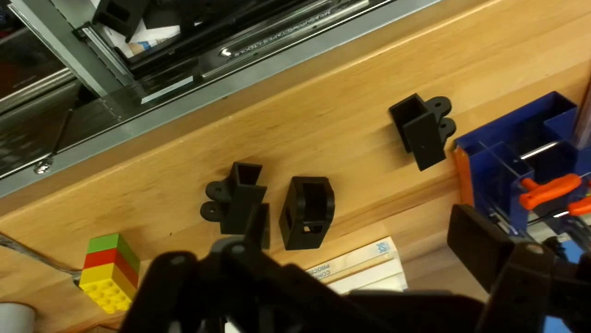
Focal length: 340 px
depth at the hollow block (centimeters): 37
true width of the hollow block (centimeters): 7
